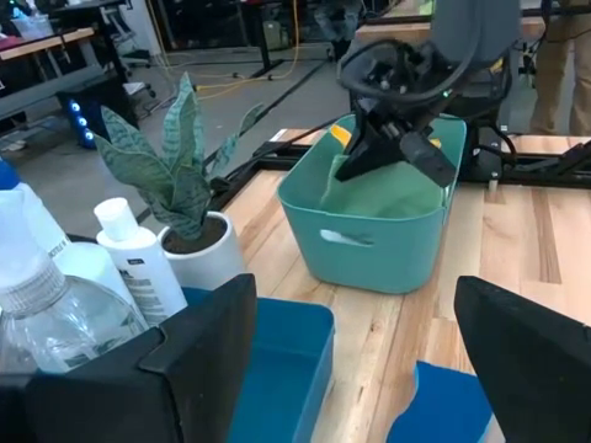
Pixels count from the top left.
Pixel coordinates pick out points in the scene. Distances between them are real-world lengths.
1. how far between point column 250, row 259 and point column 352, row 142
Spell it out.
Twenty-three centimetres
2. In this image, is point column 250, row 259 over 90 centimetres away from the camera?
No
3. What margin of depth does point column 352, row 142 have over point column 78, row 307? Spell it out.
Seventeen centimetres
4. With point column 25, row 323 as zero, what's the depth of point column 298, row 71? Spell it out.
Four hundred eight centimetres
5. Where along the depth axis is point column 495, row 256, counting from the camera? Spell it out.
Forty-eight centimetres
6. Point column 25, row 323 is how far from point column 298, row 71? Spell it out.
Four hundred forty-one centimetres
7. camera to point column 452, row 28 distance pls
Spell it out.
Twenty-nine centimetres
